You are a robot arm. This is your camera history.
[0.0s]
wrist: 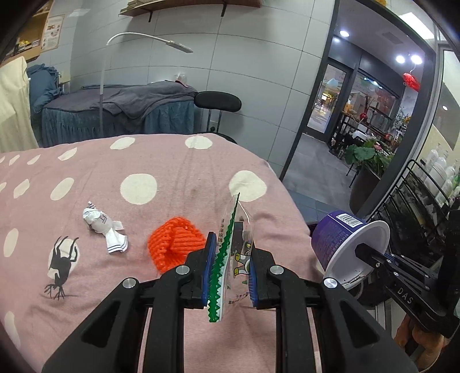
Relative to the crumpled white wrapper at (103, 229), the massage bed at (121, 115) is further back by 0.437 metres.
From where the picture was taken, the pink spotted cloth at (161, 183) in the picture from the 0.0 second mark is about 0.294 metres away.
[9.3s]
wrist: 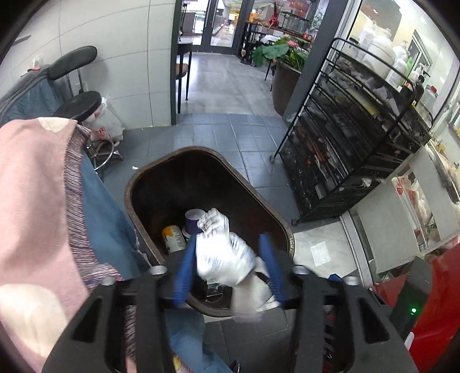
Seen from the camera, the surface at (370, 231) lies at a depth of 0.821 metres.
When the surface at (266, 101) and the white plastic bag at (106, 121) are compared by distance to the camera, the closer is the white plastic bag at (106, 121).
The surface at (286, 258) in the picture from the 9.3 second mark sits 0.100 metres from the camera.
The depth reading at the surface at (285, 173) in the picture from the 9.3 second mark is 1.095 metres.
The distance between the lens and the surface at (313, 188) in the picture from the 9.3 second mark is 0.787 metres.
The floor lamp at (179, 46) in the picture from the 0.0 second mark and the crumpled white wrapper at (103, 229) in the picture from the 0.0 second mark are 0.972 metres apart.
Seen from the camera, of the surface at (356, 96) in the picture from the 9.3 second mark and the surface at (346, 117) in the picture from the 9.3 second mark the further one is the surface at (346, 117) in the picture from the 9.3 second mark.
